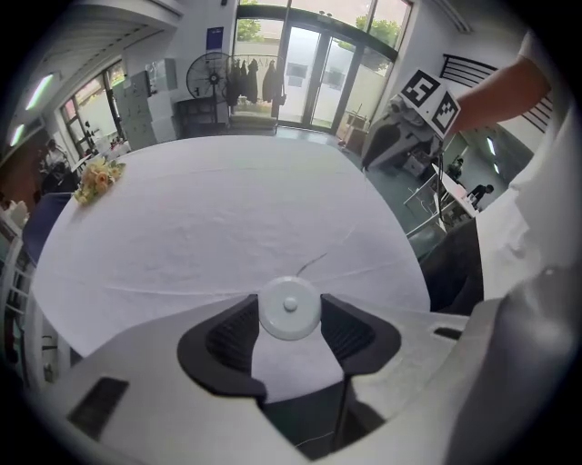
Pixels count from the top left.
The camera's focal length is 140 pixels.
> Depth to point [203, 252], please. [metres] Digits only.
0.19
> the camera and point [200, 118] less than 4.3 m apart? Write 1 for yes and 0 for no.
1
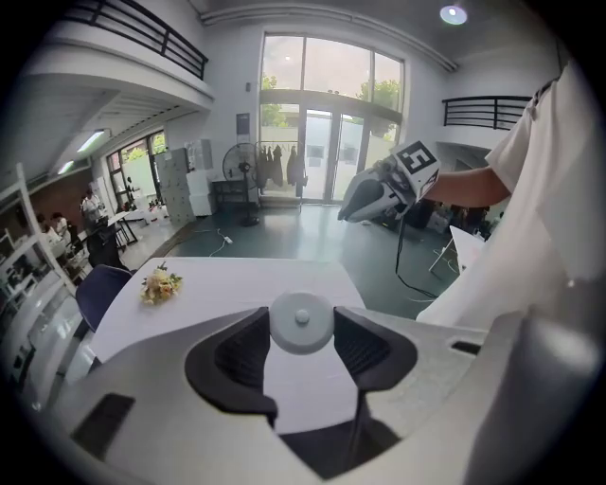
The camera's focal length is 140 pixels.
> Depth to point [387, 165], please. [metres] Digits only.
0.22
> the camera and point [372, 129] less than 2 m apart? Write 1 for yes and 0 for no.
0
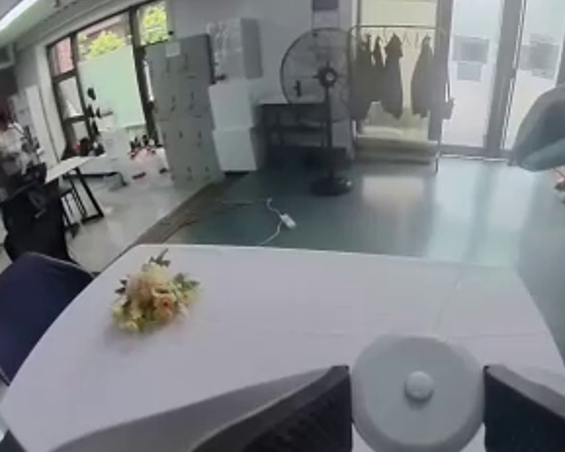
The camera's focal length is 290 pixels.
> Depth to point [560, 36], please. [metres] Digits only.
2.08
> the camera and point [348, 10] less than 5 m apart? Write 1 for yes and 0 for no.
1
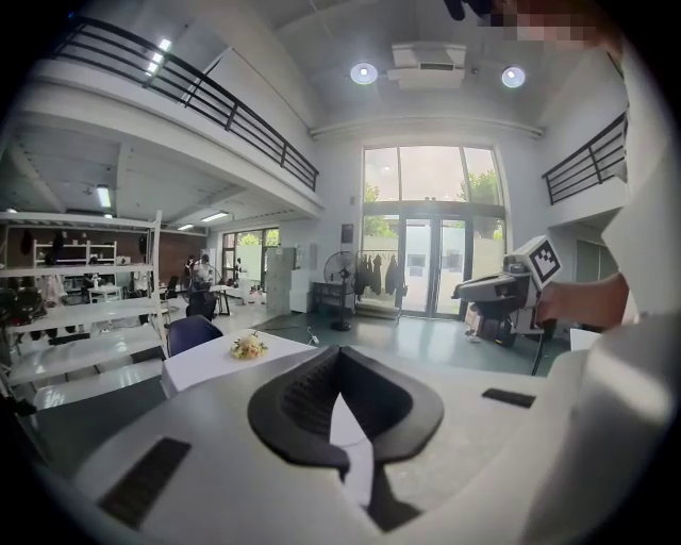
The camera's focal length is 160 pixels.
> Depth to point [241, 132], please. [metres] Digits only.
1.96
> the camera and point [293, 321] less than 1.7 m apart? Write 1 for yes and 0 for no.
0
